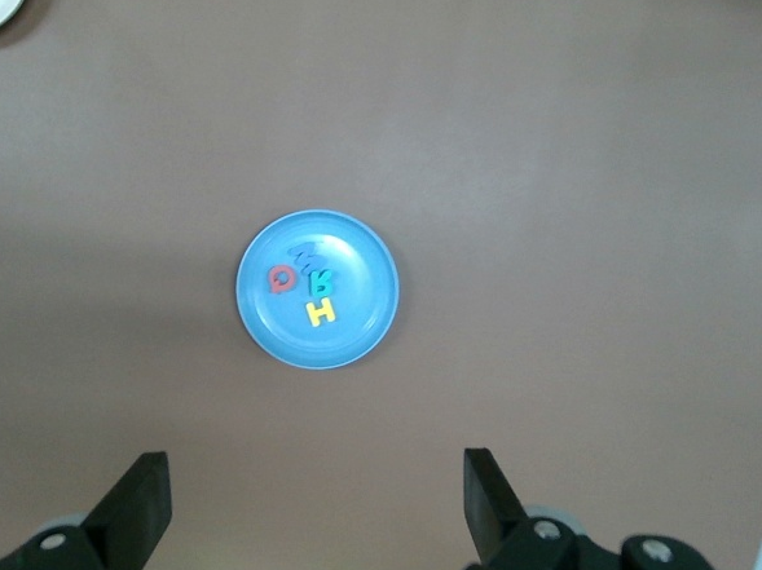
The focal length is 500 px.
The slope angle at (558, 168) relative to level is 0 degrees.
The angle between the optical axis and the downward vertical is 9 degrees.
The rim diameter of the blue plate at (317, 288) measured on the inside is 7 in.
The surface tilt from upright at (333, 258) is 89 degrees.
